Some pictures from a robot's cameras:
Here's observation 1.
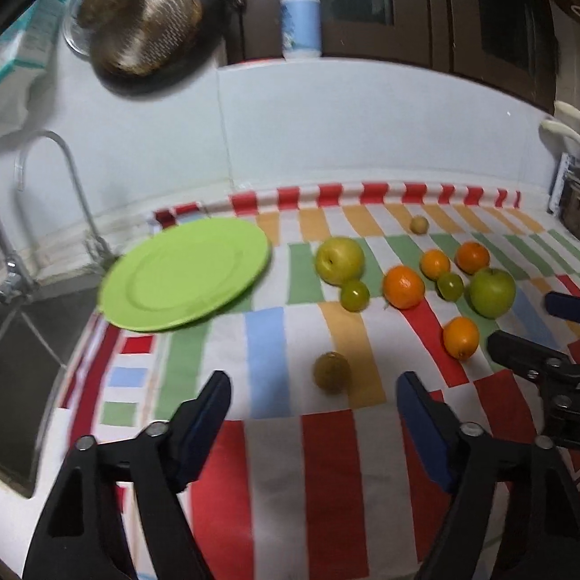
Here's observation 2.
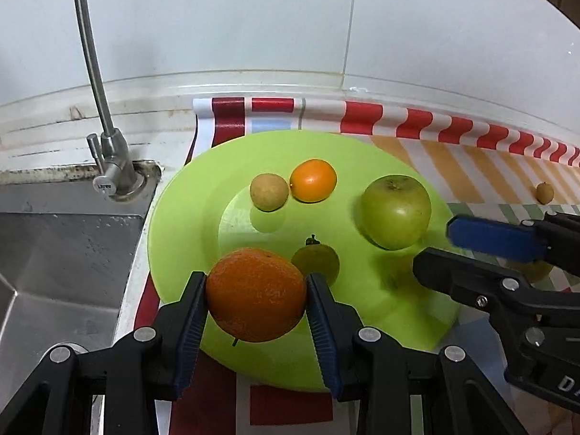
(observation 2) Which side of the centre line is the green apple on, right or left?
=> right
